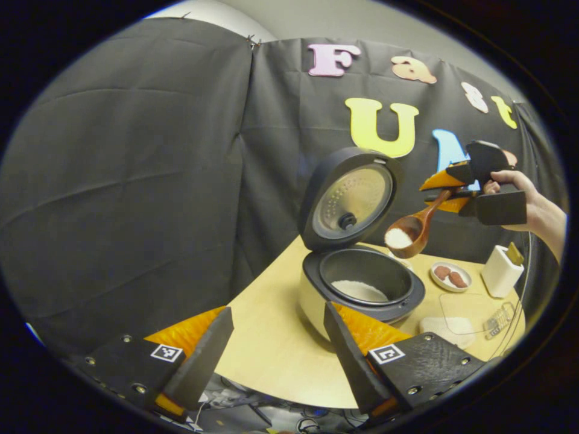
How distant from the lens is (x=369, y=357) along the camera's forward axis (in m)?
0.06

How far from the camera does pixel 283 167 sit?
0.95 m

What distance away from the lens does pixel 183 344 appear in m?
0.07

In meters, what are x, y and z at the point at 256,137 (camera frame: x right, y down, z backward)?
(-0.169, -0.484, -0.934)

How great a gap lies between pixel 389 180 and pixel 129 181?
0.82m

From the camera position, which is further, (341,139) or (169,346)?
(341,139)

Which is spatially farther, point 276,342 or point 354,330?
point 276,342

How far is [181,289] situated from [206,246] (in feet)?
0.94

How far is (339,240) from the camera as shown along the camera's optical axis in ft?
1.53

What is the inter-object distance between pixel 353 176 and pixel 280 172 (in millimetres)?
632

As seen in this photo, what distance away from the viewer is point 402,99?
643mm

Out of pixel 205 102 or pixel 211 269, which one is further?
pixel 211 269

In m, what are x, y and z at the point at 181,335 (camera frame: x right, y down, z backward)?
(-0.063, 0.080, -0.081)

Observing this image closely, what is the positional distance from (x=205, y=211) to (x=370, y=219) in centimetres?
70.2

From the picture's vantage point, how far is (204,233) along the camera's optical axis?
85.5cm

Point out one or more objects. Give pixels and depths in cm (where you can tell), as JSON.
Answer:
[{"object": "open rice cooker", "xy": [360, 283], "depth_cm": 50.5}, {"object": "wooden spoon", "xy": [417, 224]}]

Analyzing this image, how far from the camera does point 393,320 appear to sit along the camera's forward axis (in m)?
0.27

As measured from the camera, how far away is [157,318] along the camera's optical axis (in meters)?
0.64
